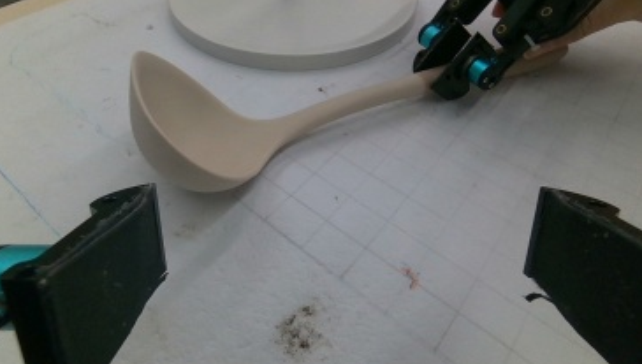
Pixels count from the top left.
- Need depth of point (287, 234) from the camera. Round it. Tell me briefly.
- Its depth is about 18 cm.
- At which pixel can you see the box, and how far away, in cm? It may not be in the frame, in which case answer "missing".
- missing
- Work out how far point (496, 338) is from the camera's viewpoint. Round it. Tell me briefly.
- Estimated at 16 cm.
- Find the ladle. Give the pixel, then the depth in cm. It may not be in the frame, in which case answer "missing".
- (199, 136), 20 cm
